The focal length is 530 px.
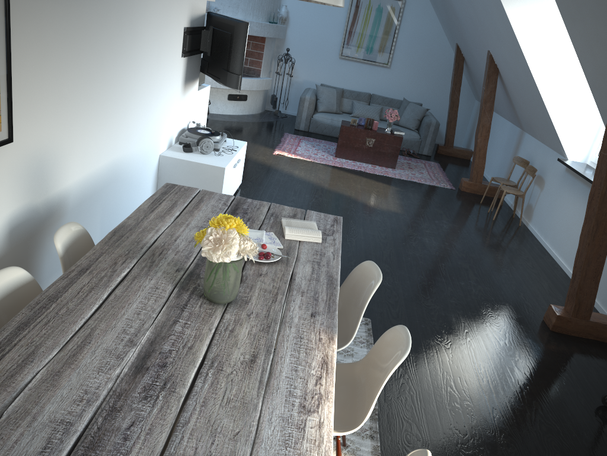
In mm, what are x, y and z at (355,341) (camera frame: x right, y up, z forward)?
(343, -743, 3439)

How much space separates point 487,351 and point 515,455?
958 mm

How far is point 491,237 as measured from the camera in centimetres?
583

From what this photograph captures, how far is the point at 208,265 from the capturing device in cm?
205

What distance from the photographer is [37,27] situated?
2.49 m

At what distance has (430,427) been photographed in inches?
112

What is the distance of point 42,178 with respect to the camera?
2.81 metres

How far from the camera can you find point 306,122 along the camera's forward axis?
9052mm

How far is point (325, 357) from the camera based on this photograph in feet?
6.29

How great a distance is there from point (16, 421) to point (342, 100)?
866 cm

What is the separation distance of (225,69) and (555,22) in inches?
129

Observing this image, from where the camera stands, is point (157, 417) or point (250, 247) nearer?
point (157, 417)

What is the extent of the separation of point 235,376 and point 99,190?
7.55 feet

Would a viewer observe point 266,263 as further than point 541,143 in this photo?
No

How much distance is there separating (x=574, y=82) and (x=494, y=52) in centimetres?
138

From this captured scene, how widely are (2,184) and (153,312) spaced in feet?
3.60

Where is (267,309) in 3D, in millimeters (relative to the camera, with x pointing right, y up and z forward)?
(-147, -331, 2152)

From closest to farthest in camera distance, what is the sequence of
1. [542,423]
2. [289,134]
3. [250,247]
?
[250,247]
[542,423]
[289,134]

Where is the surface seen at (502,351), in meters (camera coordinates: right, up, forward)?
(1.39, -0.86, 3.68)

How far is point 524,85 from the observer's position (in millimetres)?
5926

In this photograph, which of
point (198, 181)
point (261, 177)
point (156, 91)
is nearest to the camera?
point (156, 91)

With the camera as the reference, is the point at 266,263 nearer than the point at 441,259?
Yes

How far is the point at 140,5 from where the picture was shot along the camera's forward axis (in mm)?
3636
